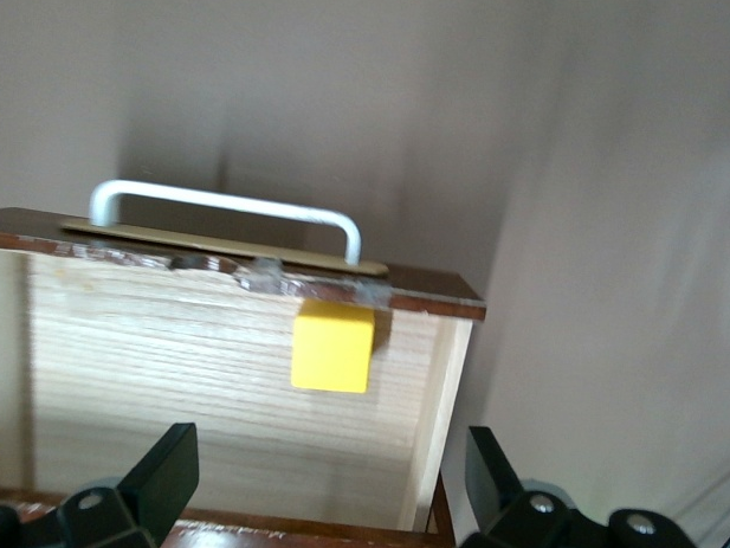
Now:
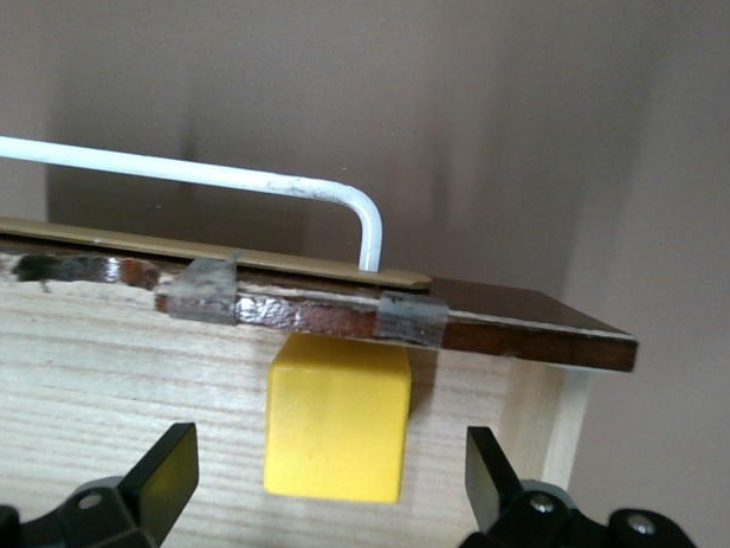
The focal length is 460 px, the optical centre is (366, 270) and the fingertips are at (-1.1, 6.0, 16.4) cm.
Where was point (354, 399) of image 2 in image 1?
[342, 338]
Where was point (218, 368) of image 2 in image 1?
[258, 318]
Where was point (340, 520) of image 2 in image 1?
[332, 412]
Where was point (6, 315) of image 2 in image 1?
[124, 284]
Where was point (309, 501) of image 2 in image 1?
[313, 399]
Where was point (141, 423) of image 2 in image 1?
[208, 352]
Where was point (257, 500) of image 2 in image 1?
[280, 400]
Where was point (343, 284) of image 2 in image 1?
[337, 272]
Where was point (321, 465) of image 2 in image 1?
[322, 377]
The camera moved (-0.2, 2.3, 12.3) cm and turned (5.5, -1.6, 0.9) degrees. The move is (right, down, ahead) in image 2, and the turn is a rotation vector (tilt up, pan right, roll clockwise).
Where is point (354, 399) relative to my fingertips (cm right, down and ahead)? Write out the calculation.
In image 1: (342, 338)
Lens distortion: small, but there's too little parallax to triangulate reliably
Estimated depth: about 15.5 cm
Right of the camera = (x - centre x) * depth / focal length = (354 - 366) * 15.5 / 460 = -0.4 cm
Down from the camera = (y - centre y) * depth / focal length = (399 - 270) * 15.5 / 460 = 4.3 cm
From the fingertips = (right, down, depth) - fingertips = (-0.4, 4.3, 15.5) - (-1.1, 6.0, 16.4) = (0.7, -1.7, -0.9) cm
Would the fingertips close on that exact spot? maybe
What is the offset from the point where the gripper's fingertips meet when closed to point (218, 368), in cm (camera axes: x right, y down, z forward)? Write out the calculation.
In image 1: (258, 318)
Lens distortion: small
With the camera's turn undone = (258, 318) rotated by (-5.5, 1.6, -0.9) degrees = (271, 364)
Shift in x = 271 - 218 = 53 px
Pixels from centre = 271 - 366 = -95 px
Depth = (focal length * move right - pixels from centre * move ahead) / shift = (460 * (-0.2) - (-95) * 12.3) / 53 = (-92 - (-1168.5)) / 53 = 1076.5 / 53 = 20.3 cm
Right of the camera = (x - centre x) * depth / focal length = (218 - 366) * 20.3 / 460 = -6.5 cm
Down from the camera = (y - centre y) * depth / focal length = (368 - 270) * 20.3 / 460 = 4.3 cm
From the fingertips = (right, down, depth) - fingertips = (-6.5, 4.3, 20.3) - (-1.1, 6.0, 16.4) = (-5.4, -1.7, 3.9) cm
Would the fingertips close on that exact spot? no
